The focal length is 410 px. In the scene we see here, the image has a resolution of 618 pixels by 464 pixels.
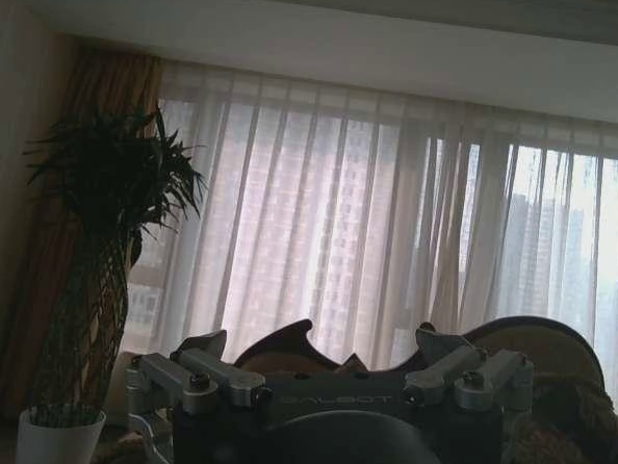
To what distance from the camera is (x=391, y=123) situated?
2.613 meters

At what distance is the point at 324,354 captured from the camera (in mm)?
2414

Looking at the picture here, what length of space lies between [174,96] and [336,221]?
1.327 meters

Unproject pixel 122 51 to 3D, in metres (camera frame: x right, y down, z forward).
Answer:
(-1.152, -1.113, 2.524)

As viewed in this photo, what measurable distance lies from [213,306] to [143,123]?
116.5cm

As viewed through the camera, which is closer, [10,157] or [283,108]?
[10,157]

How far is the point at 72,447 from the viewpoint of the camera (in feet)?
5.194

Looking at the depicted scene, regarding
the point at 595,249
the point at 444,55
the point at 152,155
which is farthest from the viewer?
the point at 595,249

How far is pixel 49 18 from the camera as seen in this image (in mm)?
2194

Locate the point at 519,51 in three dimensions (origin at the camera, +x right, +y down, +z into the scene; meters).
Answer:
(0.945, -0.810, 1.869)

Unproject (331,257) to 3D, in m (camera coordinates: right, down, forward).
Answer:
(0.135, 0.156, 2.494)

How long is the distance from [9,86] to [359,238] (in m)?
2.036

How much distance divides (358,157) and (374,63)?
1.903ft

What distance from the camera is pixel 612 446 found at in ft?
4.803

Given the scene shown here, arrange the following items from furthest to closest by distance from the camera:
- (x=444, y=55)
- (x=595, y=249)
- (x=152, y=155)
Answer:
(x=595, y=249)
(x=444, y=55)
(x=152, y=155)

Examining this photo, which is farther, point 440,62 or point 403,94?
point 403,94

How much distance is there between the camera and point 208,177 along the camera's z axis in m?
2.541

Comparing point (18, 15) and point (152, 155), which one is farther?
point (18, 15)

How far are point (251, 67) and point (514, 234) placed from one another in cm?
189.0

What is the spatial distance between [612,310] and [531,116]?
1281 mm

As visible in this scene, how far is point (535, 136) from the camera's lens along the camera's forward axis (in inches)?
103.18

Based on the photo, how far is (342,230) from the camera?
2.517m

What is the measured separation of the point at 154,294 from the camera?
97.92 inches
